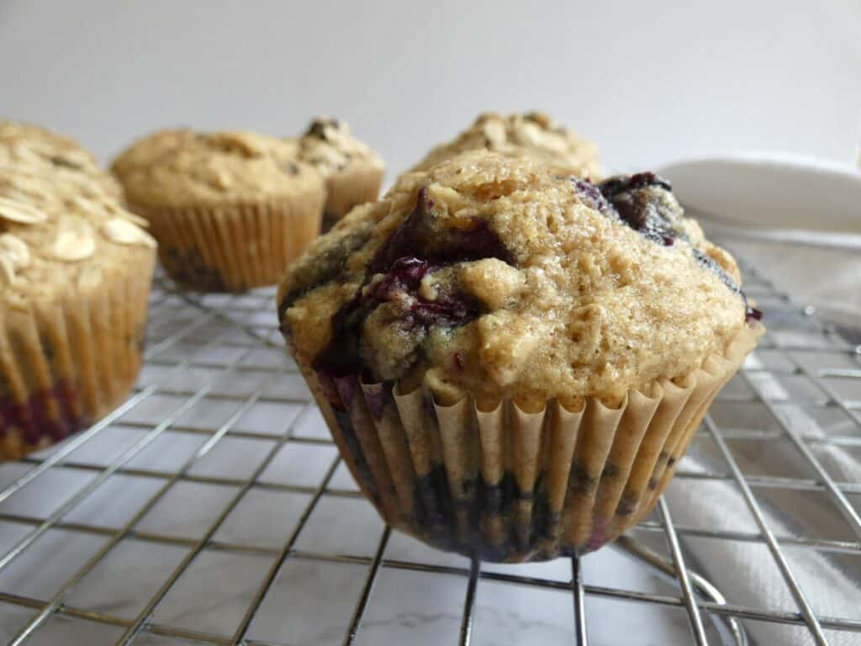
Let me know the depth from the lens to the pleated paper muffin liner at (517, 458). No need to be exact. 5 inches.
